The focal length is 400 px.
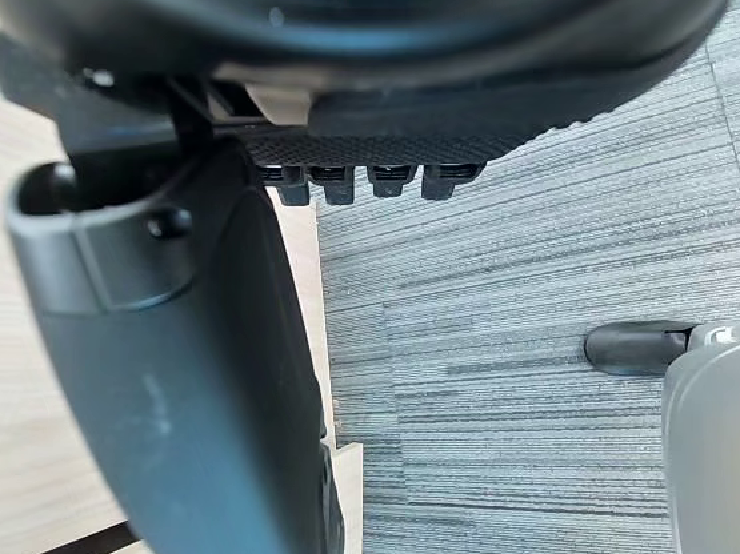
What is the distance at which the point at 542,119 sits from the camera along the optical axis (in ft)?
0.20

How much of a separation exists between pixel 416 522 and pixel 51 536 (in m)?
0.48

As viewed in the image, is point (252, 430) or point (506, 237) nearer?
point (252, 430)

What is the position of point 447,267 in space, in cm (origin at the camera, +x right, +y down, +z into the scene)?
(12.3, -1.6, 64.5)

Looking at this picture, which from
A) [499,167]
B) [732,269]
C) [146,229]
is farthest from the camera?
[499,167]

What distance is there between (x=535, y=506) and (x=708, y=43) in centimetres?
64.8

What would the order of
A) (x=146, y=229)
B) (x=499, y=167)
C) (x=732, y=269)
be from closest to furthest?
(x=146, y=229) < (x=732, y=269) < (x=499, y=167)

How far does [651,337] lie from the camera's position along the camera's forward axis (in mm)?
502

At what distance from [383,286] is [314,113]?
0.64m

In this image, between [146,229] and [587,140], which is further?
[587,140]

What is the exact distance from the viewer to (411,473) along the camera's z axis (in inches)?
24.75

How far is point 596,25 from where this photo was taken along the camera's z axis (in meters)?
0.04

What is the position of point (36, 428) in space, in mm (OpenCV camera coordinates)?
(-250, 113, 300)

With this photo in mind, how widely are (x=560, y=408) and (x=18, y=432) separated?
0.58 m

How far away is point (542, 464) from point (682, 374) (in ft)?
1.29

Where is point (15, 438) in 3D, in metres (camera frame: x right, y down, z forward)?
(-0.256, 0.117, 0.287)

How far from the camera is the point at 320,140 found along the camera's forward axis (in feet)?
0.23

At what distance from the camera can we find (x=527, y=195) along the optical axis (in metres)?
0.60

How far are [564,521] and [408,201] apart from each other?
0.52 m

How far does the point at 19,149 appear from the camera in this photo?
0.33 metres

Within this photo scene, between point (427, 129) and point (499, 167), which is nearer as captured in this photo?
point (427, 129)

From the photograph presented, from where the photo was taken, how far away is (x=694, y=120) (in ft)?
1.69

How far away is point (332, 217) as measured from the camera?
758mm
